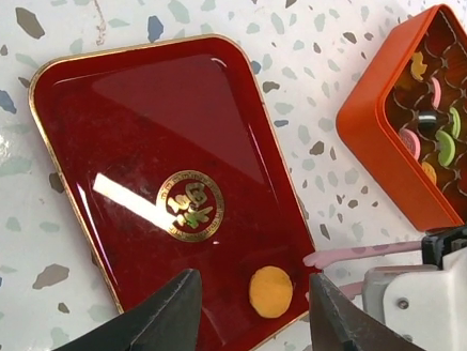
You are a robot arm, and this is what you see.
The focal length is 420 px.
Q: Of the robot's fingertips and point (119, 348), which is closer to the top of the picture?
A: the robot's fingertips
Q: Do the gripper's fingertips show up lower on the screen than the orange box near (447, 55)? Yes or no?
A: yes
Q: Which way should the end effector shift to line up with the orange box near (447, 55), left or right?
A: right
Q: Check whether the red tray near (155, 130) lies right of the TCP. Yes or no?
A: no
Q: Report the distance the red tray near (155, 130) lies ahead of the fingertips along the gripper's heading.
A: 17 centimeters
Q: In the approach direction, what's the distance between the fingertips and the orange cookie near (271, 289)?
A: 10 centimeters
